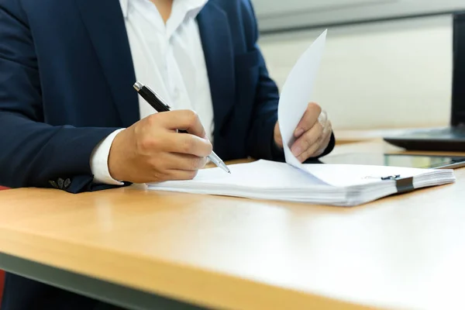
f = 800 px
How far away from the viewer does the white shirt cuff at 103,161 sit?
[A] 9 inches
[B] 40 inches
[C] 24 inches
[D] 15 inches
[B] 40 inches
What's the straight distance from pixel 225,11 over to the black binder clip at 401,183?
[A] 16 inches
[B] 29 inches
[B] 29 inches
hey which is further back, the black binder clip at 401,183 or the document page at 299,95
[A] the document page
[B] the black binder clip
[A] the document page
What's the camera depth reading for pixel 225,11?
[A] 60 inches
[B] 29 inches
[A] 60 inches
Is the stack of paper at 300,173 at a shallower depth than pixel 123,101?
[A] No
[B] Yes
[B] Yes
